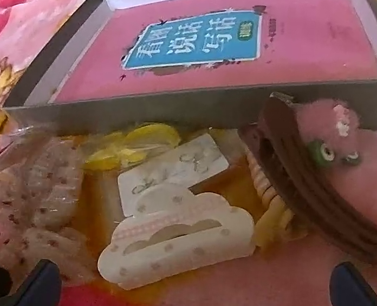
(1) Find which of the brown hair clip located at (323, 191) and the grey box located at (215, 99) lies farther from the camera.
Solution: the grey box
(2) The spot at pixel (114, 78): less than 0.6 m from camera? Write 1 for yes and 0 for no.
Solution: 1
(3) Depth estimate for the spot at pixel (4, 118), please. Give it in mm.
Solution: 321 mm
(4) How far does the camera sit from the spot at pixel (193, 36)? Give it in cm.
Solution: 29.7 cm
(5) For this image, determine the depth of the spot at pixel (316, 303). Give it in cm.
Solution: 13.3 cm
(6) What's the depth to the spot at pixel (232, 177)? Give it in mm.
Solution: 192 mm
